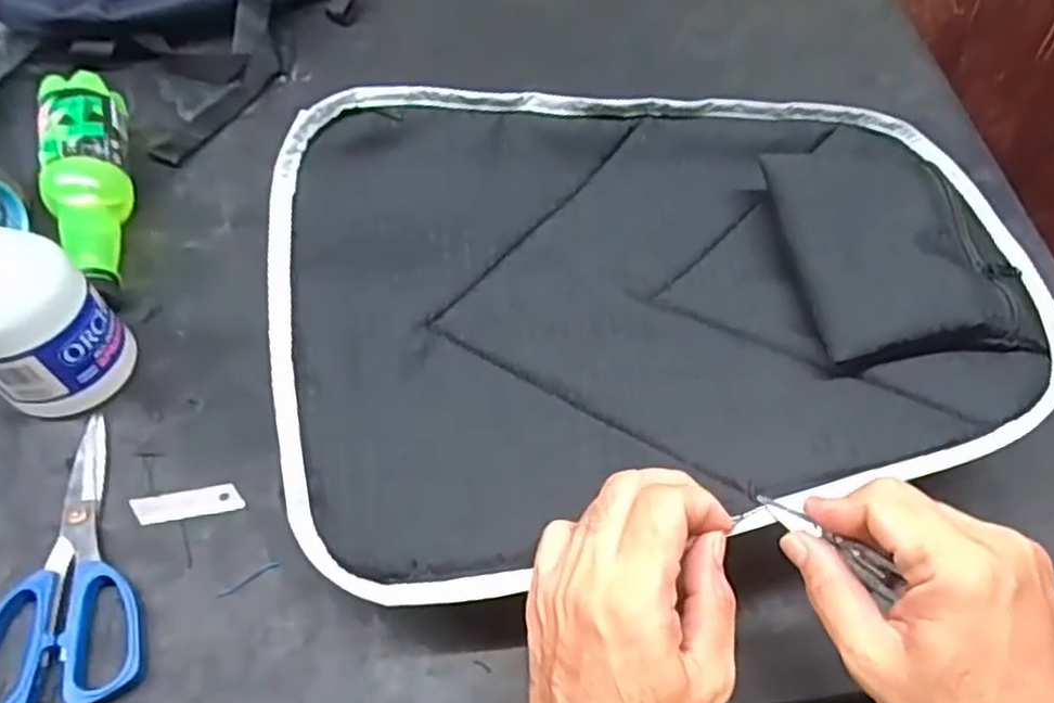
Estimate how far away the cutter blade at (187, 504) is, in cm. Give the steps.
Edge pixels: (133, 512), (241, 495)
Real span ≈ 6.5 cm
Span in pixels = √((241 − 133)² + (512 − 495)²) = 109 px
Focal length ≈ 740 px
Depth = focal length × real span ÷ span in pixels = 740 × 6.5 ÷ 109 = 44.1 cm
